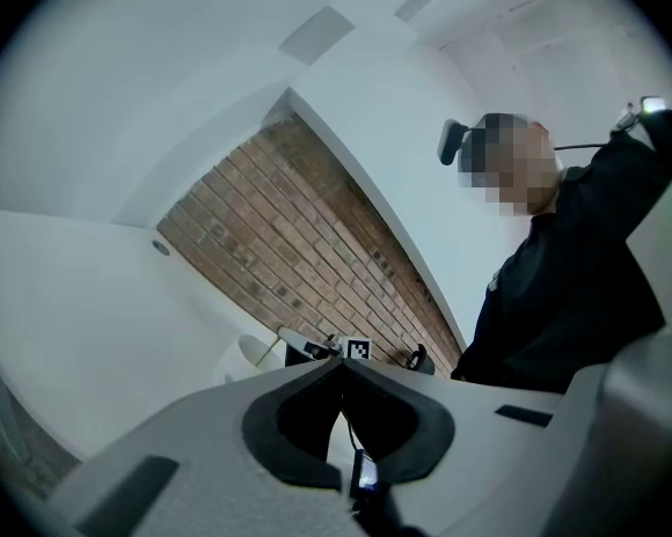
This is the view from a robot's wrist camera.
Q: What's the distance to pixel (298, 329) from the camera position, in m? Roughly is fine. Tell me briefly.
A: The depth of pixel (298, 329) is 0.69 m.
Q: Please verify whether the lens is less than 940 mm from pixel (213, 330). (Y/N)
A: Y
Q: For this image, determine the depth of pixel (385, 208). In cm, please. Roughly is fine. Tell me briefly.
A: Pixel (385, 208) has a depth from the camera of 68 cm.
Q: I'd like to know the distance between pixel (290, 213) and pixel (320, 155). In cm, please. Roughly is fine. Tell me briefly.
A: The real-world distance between pixel (290, 213) and pixel (320, 155) is approximately 28 cm.
